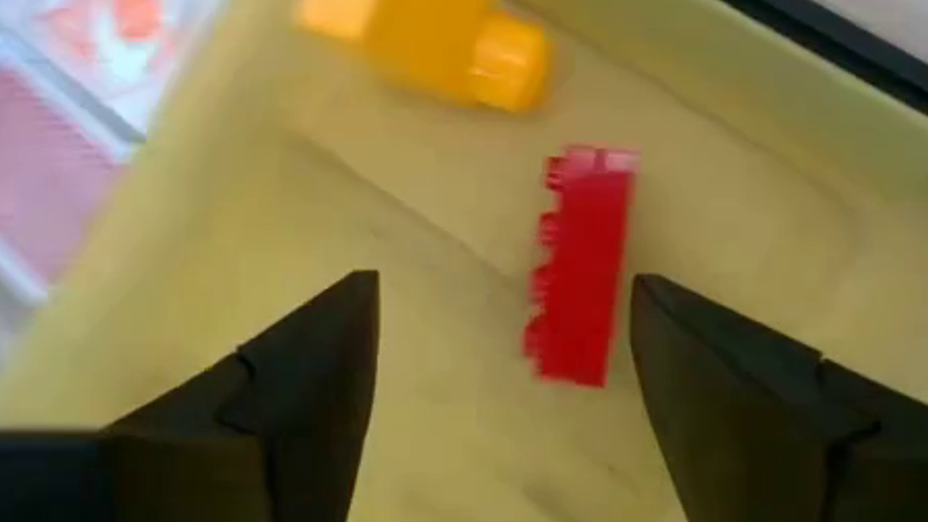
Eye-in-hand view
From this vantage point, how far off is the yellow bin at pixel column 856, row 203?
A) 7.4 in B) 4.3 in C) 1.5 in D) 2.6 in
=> A
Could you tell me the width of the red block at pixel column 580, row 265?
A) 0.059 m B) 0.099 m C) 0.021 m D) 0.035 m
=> C
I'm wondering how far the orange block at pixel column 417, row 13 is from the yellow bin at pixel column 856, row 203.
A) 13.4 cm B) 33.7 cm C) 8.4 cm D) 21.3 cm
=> A
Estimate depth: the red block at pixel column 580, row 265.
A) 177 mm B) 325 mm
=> A
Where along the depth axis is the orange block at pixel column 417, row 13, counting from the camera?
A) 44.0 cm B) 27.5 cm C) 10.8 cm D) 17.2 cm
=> D
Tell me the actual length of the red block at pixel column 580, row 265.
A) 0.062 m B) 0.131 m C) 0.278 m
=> A
